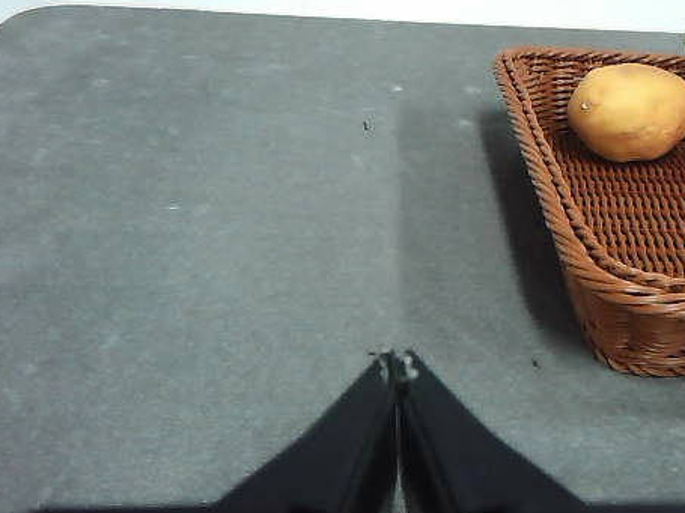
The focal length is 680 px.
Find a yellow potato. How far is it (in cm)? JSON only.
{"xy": [630, 110], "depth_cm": 41.2}
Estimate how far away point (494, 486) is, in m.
0.082
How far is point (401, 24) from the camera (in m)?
0.720
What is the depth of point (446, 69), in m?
0.612
